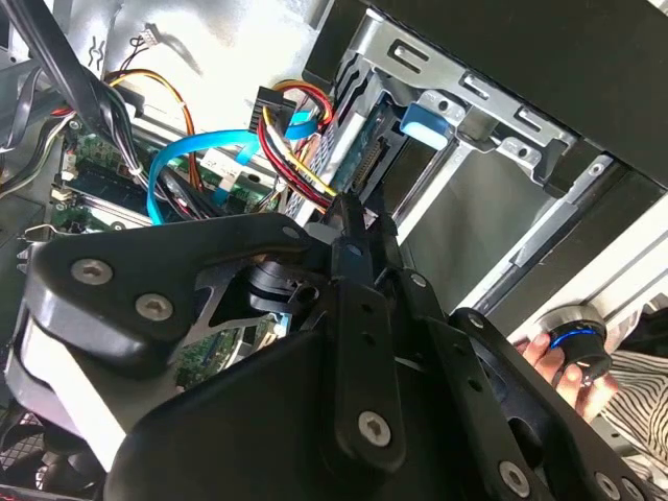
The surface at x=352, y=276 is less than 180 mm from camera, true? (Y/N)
Y

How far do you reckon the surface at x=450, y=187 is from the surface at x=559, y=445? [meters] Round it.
0.21 m

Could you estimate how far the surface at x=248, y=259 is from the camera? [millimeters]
99 mm

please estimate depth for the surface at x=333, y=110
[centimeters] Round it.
21 cm

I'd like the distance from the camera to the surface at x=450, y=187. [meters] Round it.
0.28 m

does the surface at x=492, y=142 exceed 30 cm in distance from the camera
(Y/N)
N

